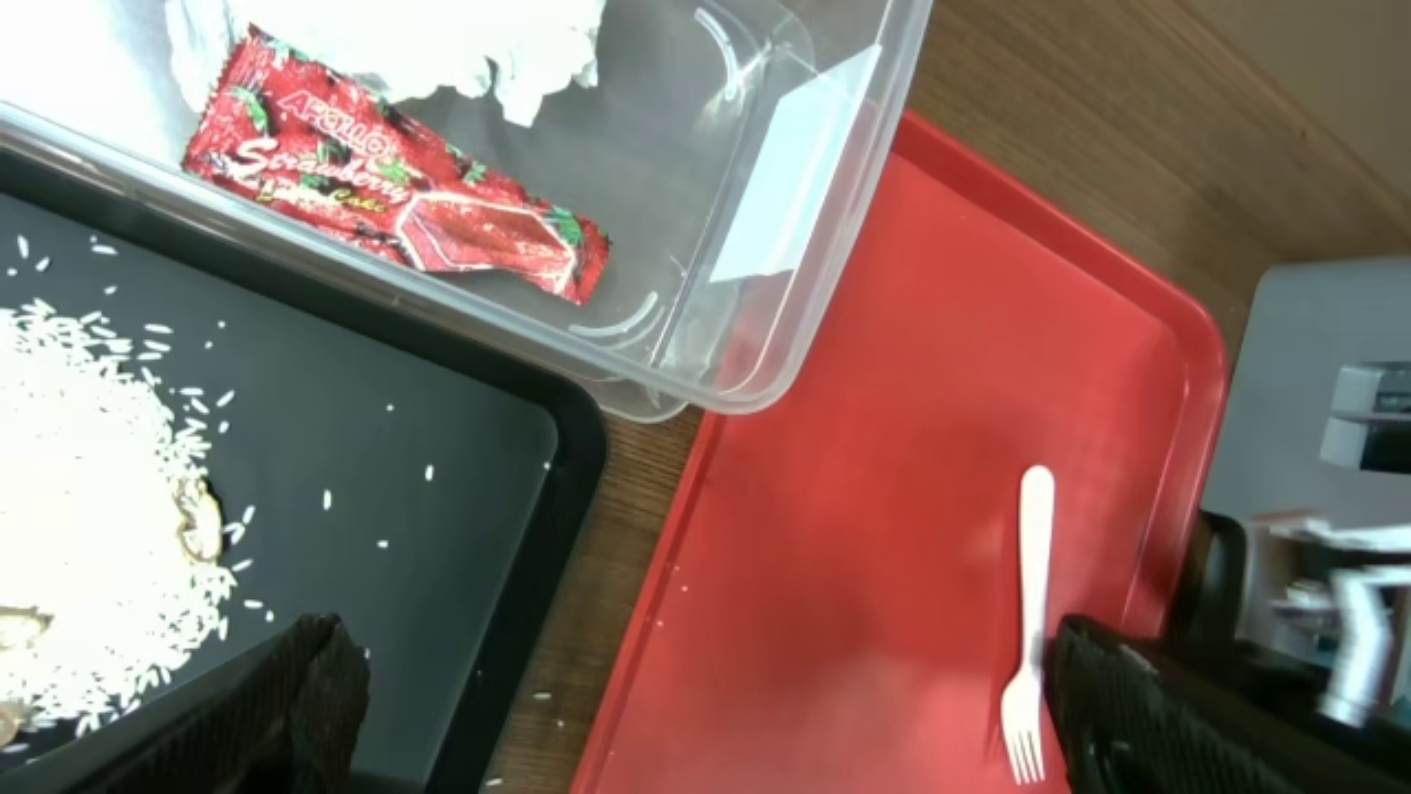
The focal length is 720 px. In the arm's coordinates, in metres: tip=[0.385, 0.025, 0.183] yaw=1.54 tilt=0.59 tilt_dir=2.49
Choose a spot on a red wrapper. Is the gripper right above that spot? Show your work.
Red wrapper: at (305, 144)
Where the gripper would land: (520, 491)
Gap right in the picture ≈ -0.074 m
Gap up in the picture ≈ 0.118 m
Picture right, in the arm's axes = (cos(yaw), sin(yaw)) = (cos(1.54), sin(1.54)) = (0.031, 1.000)
Picture up, in the arm's axes = (-sin(yaw), cos(yaw)) = (-1.000, 0.031)
Move = gap right × picture right + gap up × picture up = -0.074 × (0.031, 1.000) + 0.118 × (-1.000, 0.031) = (-0.120, -0.070) m
New position = tip + move = (0.385, 0.025) + (-0.120, -0.070) = (0.265, -0.045) m
Length of the move = √((-0.120)² + (-0.070)²) = 0.139 m
Lined up (within 0.02 m)? 0.139 ≥ 0.02, so no
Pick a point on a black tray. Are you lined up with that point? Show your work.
Black tray: at (320, 356)
Where the gripper would land: (520, 491)
Gap right in the picture ≈ -0.070 m
Gap up in the picture ≈ 0.049 m
Picture right, in the arm's axes = (cos(yaw), sin(yaw)) = (cos(1.54), sin(1.54)) = (0.031, 1.000)
Picture up, in the arm's axes = (-sin(yaw), cos(yaw)) = (-1.000, 0.031)
Move = gap right × picture right + gap up × picture up = -0.070 × (0.031, 1.000) + 0.049 × (-1.000, 0.031) = (-0.051, -0.068) m
New position = tip + move = (0.385, 0.025) + (-0.051, -0.068) = (0.334, -0.043) m
Length of the move = √((-0.051)² + (-0.068)²) = 0.085 m
Lined up (within 0.02 m)? 0.085 ≥ 0.02, so no
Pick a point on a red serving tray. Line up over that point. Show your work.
Red serving tray: at (1010, 353)
Where the gripper would land: (520, 491)
Gap right in the picture ≈ 0.242 m
Gap up in the picture ≈ 0.062 m
Picture right, in the arm's axes = (cos(yaw), sin(yaw)) = (cos(1.54), sin(1.54)) = (0.031, 1.000)
Picture up, in the arm's axes = (-sin(yaw), cos(yaw)) = (-1.000, 0.031)
Move = gap right × picture right + gap up × picture up = 0.242 × (0.031, 1.000) + 0.062 × (-1.000, 0.031) = (-0.054, 0.244) m
New position = tip + move = (0.385, 0.025) + (-0.054, 0.244) = (0.331, 0.269) m
Length of the move = √((-0.054)² + 0.244²) = 0.250 m
Already lined up (within 0.02 m)? 0.250 ≥ 0.02, so no
